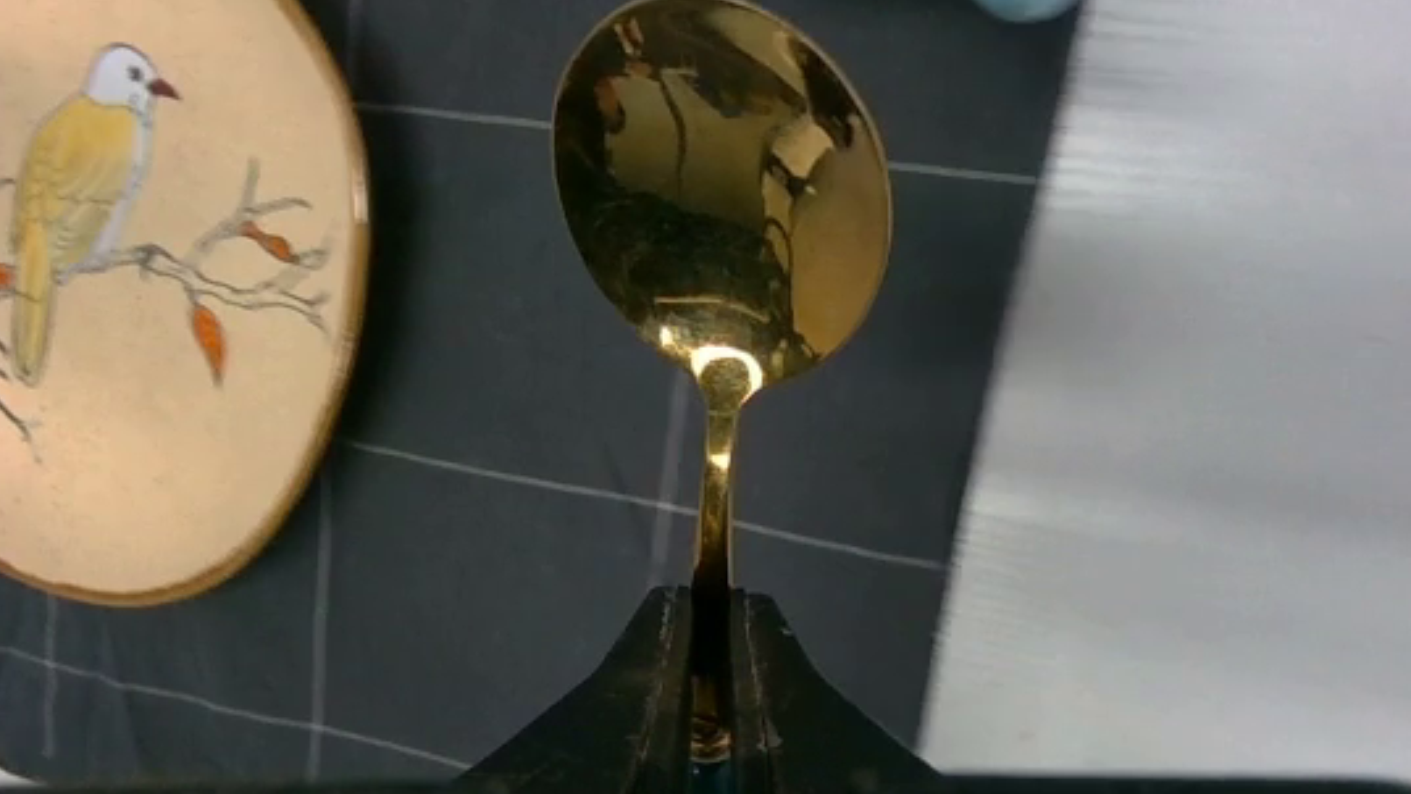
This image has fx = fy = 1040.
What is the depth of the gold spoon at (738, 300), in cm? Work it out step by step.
Actual size: about 3.1 cm
Edges: (639, 331), (885, 255)
Apparent size = sqrt((885 - 639)^2 + (331 - 255)^2) = 257 px
Depth = focal length * actual size / apparent size = 1040 * 3.1 / 257 = 12.5 cm
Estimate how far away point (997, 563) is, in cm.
24.1
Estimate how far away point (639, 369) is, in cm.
25.1
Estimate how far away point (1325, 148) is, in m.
0.204
